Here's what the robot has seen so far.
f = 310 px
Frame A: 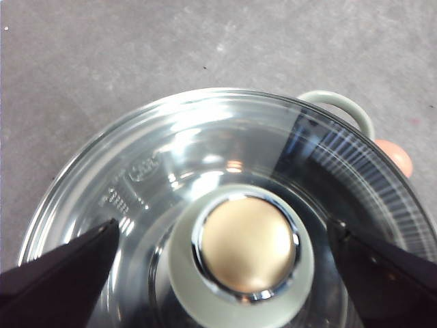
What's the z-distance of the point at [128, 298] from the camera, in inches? 9.1 inches from the camera.
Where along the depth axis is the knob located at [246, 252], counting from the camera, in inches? I'd estimate 5.1 inches.
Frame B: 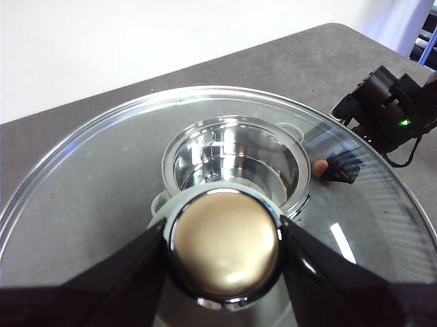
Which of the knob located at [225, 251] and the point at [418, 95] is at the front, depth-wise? Should be the knob located at [225, 251].
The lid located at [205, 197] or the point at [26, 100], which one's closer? Should be the lid located at [205, 197].
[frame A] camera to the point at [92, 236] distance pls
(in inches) Maybe 4.4 inches.
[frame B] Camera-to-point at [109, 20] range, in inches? The camera is 28.5 inches from the point at [109, 20].
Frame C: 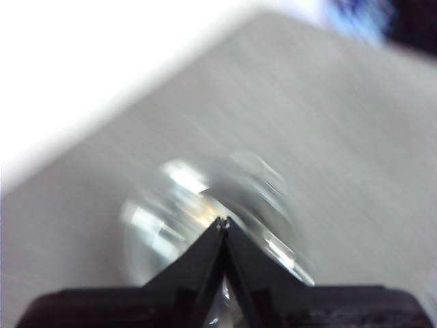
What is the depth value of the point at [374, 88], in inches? 30.1 inches, roughly.
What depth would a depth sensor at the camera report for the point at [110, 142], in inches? The point at [110, 142] sits about 28.3 inches away.
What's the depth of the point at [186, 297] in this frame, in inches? Somewhere near 2.5 inches.
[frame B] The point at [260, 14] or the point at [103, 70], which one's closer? the point at [103, 70]
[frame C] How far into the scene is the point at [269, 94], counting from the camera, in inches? Roughly 30.7 inches from the viewpoint.
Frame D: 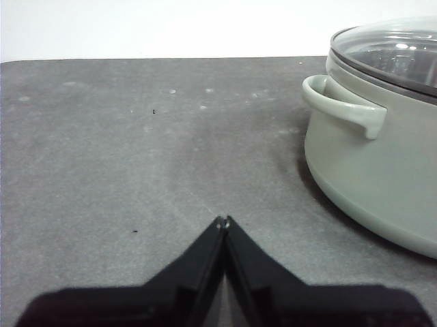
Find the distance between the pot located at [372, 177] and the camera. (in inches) Estimated at 9.4 inches.
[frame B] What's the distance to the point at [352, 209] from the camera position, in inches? Roughly 23.4 inches from the viewpoint.
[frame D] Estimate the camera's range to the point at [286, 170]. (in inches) Roughly 14.1 inches from the viewpoint.
